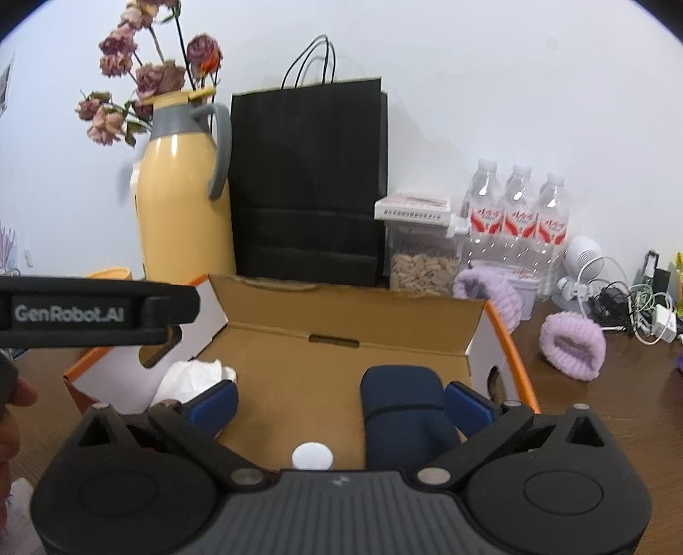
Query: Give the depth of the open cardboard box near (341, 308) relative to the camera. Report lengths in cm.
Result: I'd say 34 centimetres.
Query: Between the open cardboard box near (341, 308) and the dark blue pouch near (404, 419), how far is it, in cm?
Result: It comes to 16 centimetres.
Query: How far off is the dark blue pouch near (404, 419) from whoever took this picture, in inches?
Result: That's 8 inches.
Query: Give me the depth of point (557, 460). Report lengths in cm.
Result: Close to 5 centimetres.
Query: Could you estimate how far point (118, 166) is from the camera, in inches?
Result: About 24 inches from the camera.
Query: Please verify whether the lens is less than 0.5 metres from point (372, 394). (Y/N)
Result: Y.
